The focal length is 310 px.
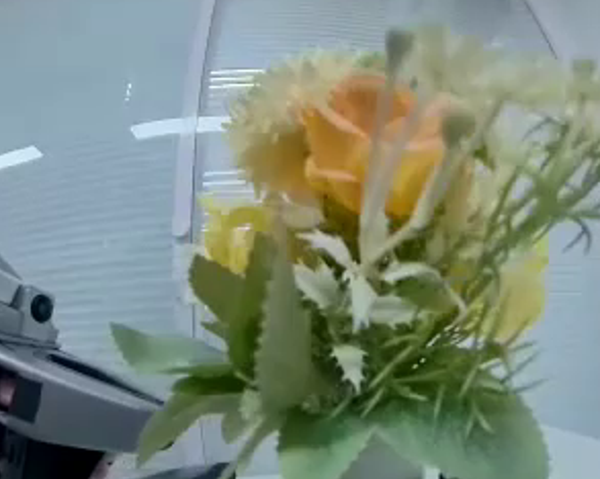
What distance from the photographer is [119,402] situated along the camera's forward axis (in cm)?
12.6

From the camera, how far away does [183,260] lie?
57.2cm

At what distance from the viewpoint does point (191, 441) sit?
1.504 feet

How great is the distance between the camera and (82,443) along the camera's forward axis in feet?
0.373
